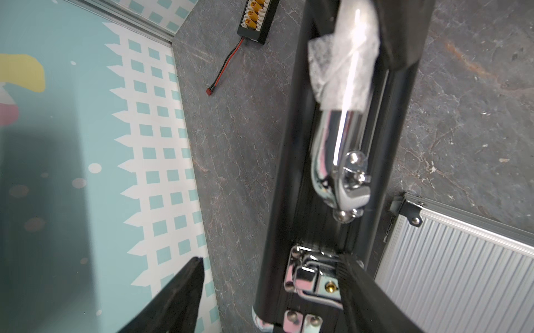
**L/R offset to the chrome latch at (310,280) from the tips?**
Right: 2.1 centimeters.

